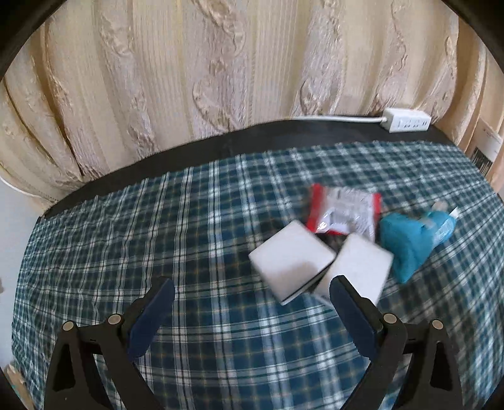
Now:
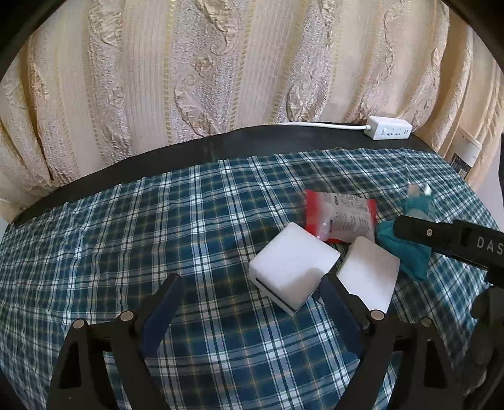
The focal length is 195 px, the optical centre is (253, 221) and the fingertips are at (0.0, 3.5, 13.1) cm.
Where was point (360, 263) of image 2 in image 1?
[353, 257]
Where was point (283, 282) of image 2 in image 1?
[279, 274]
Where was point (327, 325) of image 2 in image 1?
[319, 310]
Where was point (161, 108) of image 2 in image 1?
[181, 109]
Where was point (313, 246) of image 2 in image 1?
[309, 243]
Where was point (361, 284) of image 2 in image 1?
[354, 277]
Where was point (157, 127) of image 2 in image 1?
[179, 125]
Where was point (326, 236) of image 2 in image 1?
[326, 228]
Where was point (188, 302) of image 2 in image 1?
[201, 281]
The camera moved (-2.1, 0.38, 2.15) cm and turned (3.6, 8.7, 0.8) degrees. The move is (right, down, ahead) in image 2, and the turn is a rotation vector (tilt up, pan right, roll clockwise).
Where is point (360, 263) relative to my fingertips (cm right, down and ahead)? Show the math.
Match in image 1: (353, 257)
Lens distortion: too large to triangulate
Depth: about 12.3 cm
Right of the camera: about 7.7 cm
Down from the camera: about 3.0 cm
Offset = (right, down, depth) - fingertips = (7.7, 3.0, 12.3) - (0.0, 3.5, 13.1) = (7.7, -0.5, -0.8) cm
If I closed now, would that point be between the fingertips? no
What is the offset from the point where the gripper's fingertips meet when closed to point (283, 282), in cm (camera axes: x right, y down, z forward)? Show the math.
Match in image 1: (279, 274)
Lens distortion: small
With the camera's turn undone = (279, 274) rotated by (-3.6, -8.7, -0.8) degrees = (250, 287)
Disparity in x = 250 - 283 = -33 px
Pixels from centre = 250 - 253 = -3 px
Depth = (focal length * move right - pixels from centre * move ahead) / disparity = (195 * (-2.1) - (-3) * 2.15) / (-33) = (-409.5 - (-6.45)) / (-33) = -403.05 / (-33) = 12.2 cm
Right of the camera: about 2.0 cm
Down from the camera: about 4.0 cm
Offset = (right, down, depth) - fingertips = (2.0, 4.0, 12.2) - (0.0, 3.5, 13.1) = (2.0, 0.5, -0.9) cm
If I closed now, would that point be between the fingertips? yes
